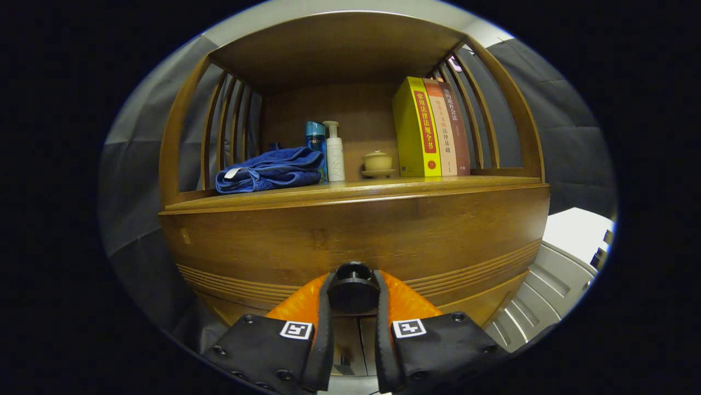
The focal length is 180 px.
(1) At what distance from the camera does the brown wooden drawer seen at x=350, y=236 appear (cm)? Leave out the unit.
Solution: 14.9
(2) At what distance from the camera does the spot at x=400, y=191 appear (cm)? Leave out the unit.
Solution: 14.5
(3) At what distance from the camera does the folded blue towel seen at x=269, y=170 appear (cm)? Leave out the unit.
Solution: 24.2
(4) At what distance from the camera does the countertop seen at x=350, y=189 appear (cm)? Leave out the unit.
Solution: 14.7
